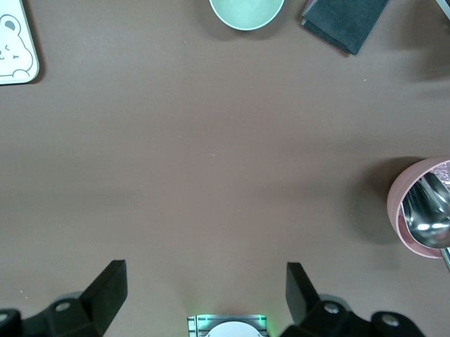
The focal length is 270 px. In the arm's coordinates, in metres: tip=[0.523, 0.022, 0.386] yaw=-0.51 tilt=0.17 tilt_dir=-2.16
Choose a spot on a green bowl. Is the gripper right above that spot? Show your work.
Green bowl: at (242, 14)
Spot straight below the gripper: (221, 144)
Error right in the picture ≈ 0.039 m
Error up in the picture ≈ 0.227 m
Picture right, in the arm's axes = (cos(yaw), sin(yaw)) = (cos(-0.51), sin(-0.51)) = (0.873, -0.488)
Picture up, in the arm's axes = (-sin(yaw), cos(yaw)) = (0.488, 0.873)
Move = error right × picture right + error up × picture up = 0.039 × (0.873, -0.488) + 0.227 × (0.488, 0.873) = (0.145, 0.179) m
Goal = tip + move = (0.523, 0.022) + (0.145, 0.179) = (0.668, 0.201) m
Length of the move = √(0.145² + 0.179²) = 0.230 m
Lined up (within 0.02 m)? 0.230 ≥ 0.02, so no
